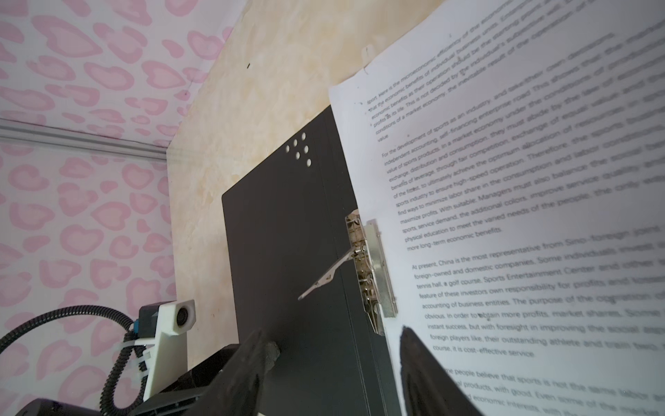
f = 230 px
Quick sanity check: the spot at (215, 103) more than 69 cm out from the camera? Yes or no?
No
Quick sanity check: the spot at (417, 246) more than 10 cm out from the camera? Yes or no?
Yes
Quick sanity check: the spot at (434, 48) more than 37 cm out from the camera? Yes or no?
No
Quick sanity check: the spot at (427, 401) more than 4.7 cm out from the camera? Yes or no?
Yes
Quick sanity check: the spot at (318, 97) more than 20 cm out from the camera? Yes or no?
Yes
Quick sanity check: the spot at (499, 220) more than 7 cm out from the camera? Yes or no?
Yes
